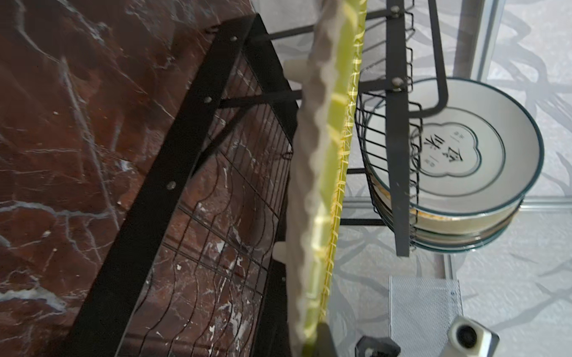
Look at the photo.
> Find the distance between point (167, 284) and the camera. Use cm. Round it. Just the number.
32
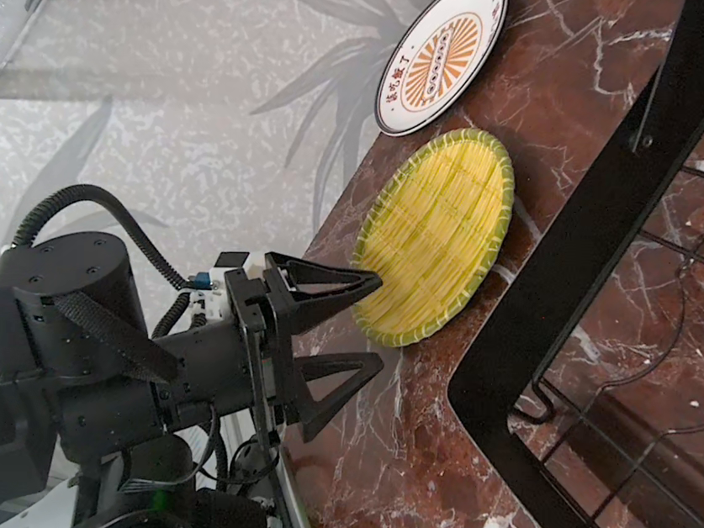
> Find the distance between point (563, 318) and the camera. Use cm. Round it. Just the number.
29
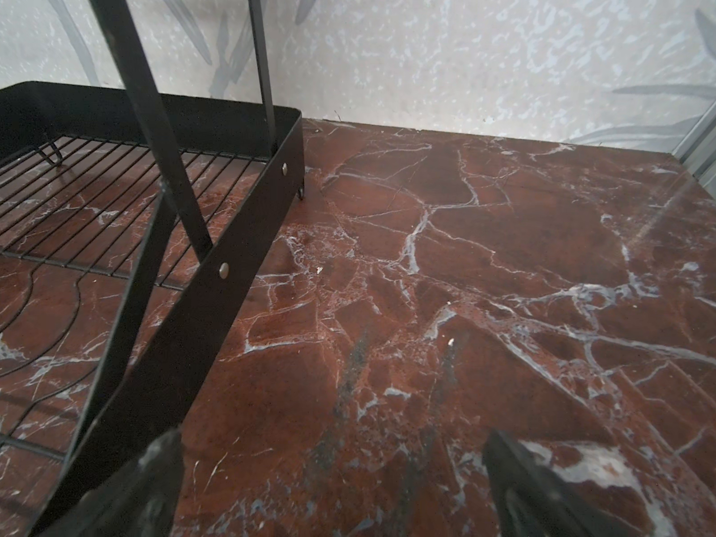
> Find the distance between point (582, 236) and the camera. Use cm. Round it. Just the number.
27
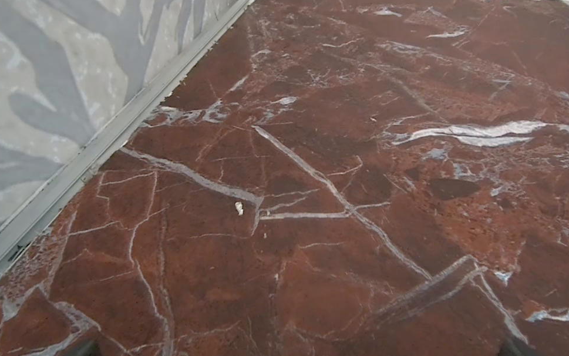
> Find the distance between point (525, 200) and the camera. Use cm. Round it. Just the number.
21
